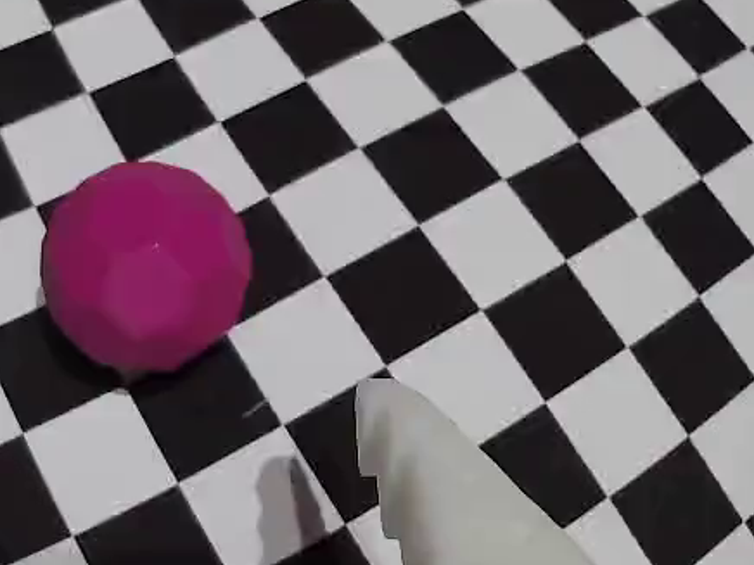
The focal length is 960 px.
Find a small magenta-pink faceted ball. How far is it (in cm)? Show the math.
Location: (147, 260)
Opposite edges: (71, 339), (218, 192)
Size in pixels = sqrt((218 - 71)^2 + (339 - 192)^2) = 208 px
Real size: about 3.2 cm
Distance from the camera = focal length * real size / size in pixels = 960 * 3.2 / 208 = 14.8 cm
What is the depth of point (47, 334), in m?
0.164
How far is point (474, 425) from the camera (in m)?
0.153
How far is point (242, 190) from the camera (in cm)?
17.8
